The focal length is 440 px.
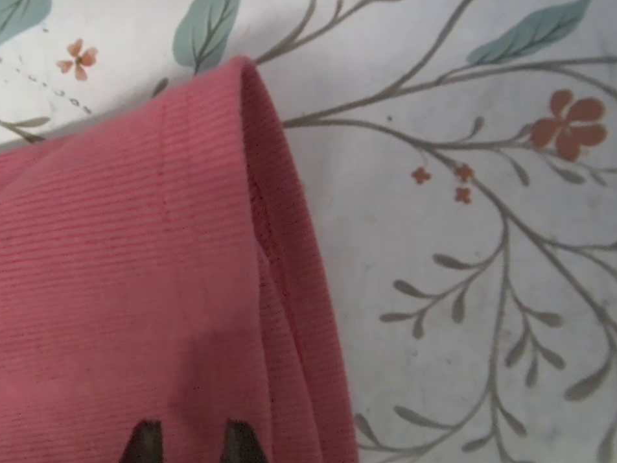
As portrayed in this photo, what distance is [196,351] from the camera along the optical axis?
0.10 m

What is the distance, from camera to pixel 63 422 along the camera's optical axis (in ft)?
0.34

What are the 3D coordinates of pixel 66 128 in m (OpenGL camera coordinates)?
(-0.067, 0.027, -0.108)

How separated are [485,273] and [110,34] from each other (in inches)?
4.47

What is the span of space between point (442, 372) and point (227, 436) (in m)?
0.06

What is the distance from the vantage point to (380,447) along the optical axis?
4.87 inches

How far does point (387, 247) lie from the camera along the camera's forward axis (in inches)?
4.72

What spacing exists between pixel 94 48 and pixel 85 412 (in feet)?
0.30

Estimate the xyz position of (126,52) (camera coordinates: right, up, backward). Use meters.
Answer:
(-0.050, 0.046, -0.108)

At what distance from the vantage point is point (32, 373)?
0.10m

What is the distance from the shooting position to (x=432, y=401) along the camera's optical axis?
12.4cm

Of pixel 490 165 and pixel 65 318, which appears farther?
pixel 490 165

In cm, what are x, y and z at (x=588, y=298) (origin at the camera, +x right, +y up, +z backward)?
(6.3, -1.4, -12.6)

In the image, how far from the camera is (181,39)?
0.360 ft

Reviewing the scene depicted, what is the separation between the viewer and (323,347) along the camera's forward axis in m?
0.11

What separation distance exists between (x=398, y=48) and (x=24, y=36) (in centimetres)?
10.2

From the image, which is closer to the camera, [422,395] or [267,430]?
[267,430]

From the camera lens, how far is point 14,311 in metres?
0.10

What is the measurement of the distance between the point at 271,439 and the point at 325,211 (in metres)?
0.05

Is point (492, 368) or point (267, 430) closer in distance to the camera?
point (267, 430)

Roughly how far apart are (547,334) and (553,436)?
23 mm
